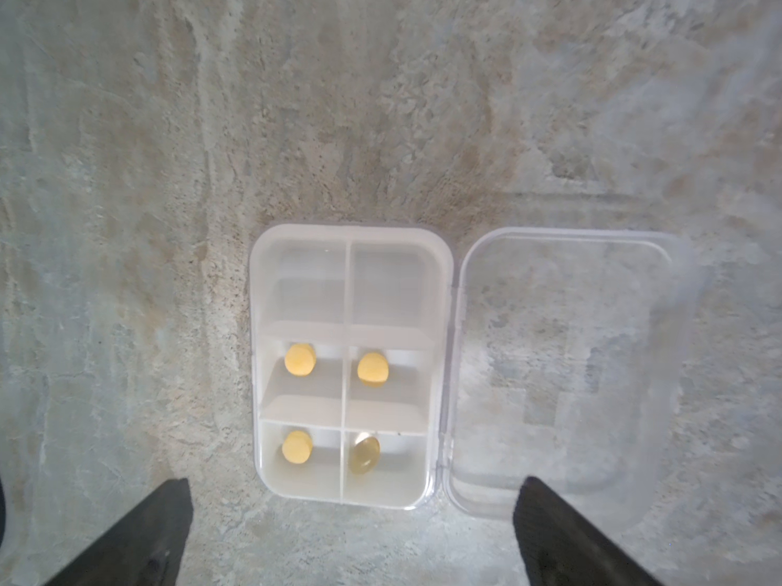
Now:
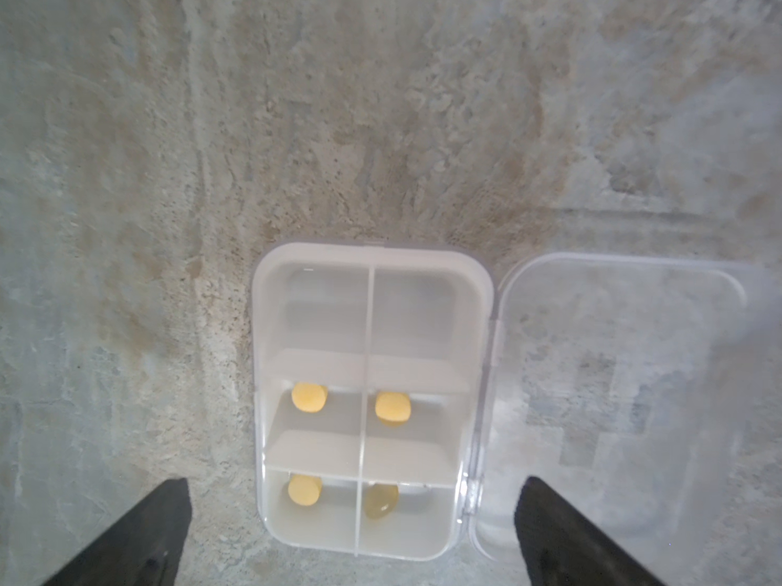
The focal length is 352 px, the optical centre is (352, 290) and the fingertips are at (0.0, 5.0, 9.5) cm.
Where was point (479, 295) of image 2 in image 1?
[441, 265]
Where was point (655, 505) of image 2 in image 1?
[613, 461]
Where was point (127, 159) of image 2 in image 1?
[146, 159]
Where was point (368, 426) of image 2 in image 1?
[351, 387]
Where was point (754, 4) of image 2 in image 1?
[660, 20]
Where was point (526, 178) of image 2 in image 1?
[481, 167]
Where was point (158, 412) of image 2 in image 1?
[168, 382]
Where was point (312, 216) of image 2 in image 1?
[301, 204]
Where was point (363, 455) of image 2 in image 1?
[346, 409]
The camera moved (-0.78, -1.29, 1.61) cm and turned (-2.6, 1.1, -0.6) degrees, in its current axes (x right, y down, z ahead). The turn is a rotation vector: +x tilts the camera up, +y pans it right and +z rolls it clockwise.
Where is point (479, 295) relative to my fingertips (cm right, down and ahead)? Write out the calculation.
Match in image 1: (441, 265)
Lens distortion: small
With the camera's turn undone = (441, 265) rotated by (2.6, -1.1, 0.6) degrees = (435, 250)
Disparity in y = 250 - 295 = -45 px
Pixels from centre = 250 - 290 = -40 px
Depth = (focal length * move down - pixels from centre * move ahead) / disparity = (352 * (-1.29) - (-40) * 1.61) / (-45) = (-454.08 - (-64.4)) / (-45) = -389.68 / (-45) = 8.7 cm
Right of the camera = (x - centre x) * depth / focal length = (479 - 352) * 8.7 / 352 = 3.1 cm
Down from the camera = (y - centre y) * depth / focal length = (295 - 290) * 8.7 / 352 = 0.1 cm
Offset = (right, down, depth) - fingertips = (3.1, 0.1, 8.7) - (0.0, 5.0, 9.5) = (3.1, -4.9, -0.8) cm
If I closed now, would that point be between the fingertips? no
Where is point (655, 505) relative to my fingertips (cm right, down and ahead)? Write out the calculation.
Match in image 1: (613, 461)
Lens distortion: small
With the camera's turn undone = (613, 461) rotated by (2.6, -1.1, 0.6) degrees = (596, 442)
Disparity in y = 442 - 505 = -63 px
Pixels from centre = 442 - 290 = 152 px
Depth = (focal length * move down - pixels from centre * move ahead) / disparity = (352 * (-1.29) - 152 * 1.61) / (-63) = (-454.08 - 244.72) / (-63) = -698.8 / (-63) = 11.1 cm
Right of the camera: about 9.6 cm
Down from the camera: about 6.3 cm
Offset = (right, down, depth) - fingertips = (9.6, 6.3, 11.1) - (0.0, 5.0, 9.5) = (9.6, 1.3, 1.6) cm
If I closed now, would that point be between the fingertips? no
